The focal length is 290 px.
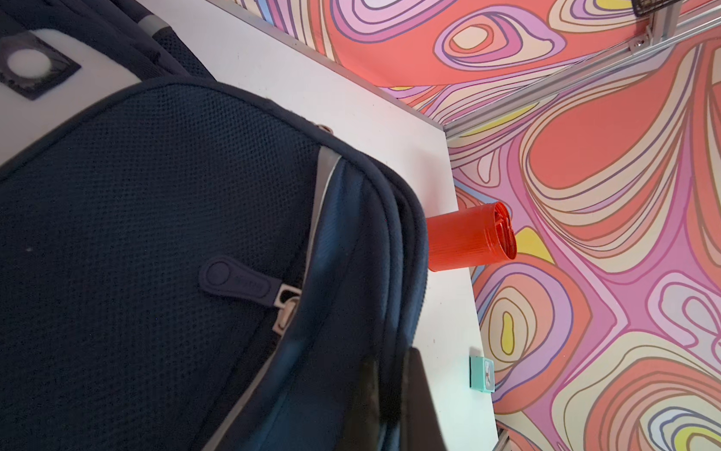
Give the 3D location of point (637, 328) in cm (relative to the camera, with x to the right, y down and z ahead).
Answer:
(53.4, 18.5, 54.2)

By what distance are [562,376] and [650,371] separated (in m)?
0.15

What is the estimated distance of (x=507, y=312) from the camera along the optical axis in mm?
709

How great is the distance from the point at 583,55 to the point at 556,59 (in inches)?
2.25

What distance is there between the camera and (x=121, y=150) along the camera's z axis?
15.5cm

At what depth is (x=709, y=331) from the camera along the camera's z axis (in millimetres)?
478

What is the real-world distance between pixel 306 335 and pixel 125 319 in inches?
3.64

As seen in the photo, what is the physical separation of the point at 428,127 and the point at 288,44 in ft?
1.26

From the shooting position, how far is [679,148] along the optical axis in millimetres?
504

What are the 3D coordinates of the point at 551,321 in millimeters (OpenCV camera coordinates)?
(430, 200, 642)

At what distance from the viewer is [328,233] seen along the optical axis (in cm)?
12.8

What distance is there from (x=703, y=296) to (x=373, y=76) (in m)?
0.70

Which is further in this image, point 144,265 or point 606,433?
point 606,433

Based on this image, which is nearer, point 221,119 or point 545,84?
point 221,119

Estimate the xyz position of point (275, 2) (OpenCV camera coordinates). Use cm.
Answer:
(-11.9, -29.5, 39.9)

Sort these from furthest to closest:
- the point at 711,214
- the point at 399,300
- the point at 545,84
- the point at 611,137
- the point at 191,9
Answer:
1. the point at 545,84
2. the point at 611,137
3. the point at 711,214
4. the point at 191,9
5. the point at 399,300

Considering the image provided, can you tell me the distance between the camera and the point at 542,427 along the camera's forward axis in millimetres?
651

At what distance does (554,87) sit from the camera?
2.091ft

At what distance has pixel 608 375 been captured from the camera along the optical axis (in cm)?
57.1

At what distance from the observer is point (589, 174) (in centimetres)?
60.0

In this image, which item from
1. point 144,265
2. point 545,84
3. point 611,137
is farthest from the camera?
point 545,84

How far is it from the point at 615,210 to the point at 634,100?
8.37 inches

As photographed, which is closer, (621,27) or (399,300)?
(399,300)
